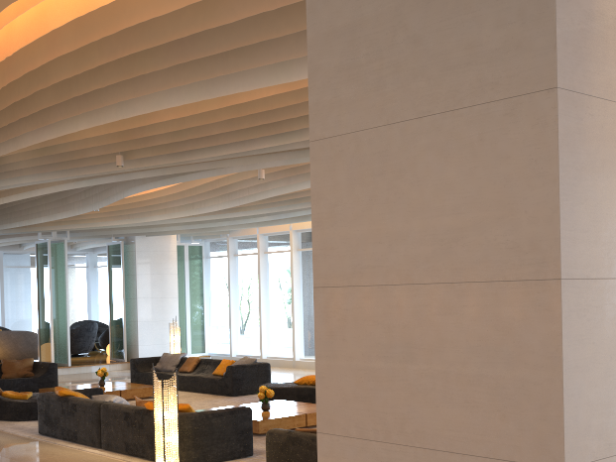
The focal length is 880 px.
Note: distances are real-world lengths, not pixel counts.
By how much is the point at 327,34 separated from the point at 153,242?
67.3 ft

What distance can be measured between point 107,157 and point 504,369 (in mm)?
9153

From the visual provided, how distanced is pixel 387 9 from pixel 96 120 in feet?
18.4

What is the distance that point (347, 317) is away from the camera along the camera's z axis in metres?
3.61

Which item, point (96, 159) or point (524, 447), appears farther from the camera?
point (96, 159)

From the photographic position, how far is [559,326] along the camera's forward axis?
2825 mm

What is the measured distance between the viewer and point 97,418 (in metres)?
10.8

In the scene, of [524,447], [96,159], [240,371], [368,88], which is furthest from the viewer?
[240,371]

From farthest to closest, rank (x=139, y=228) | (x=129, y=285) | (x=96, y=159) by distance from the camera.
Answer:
1. (x=129, y=285)
2. (x=139, y=228)
3. (x=96, y=159)

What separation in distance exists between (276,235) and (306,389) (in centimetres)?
923

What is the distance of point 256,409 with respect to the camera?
489 inches

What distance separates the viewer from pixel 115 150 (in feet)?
36.6

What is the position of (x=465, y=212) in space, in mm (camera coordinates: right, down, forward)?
(566, -66, 3150)

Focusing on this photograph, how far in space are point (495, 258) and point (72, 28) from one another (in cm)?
520

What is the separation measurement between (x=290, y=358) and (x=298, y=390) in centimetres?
820

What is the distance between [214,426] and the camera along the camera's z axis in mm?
9576

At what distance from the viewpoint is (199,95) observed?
760 centimetres

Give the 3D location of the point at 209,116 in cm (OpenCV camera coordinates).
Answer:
(-107, -124, 985)

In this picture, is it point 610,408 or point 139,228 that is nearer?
point 610,408

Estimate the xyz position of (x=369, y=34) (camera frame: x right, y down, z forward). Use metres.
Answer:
(0.25, -0.78, 3.56)

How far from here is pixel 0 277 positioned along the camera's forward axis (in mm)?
28695

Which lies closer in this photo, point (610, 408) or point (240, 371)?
point (610, 408)

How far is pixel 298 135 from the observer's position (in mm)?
9609
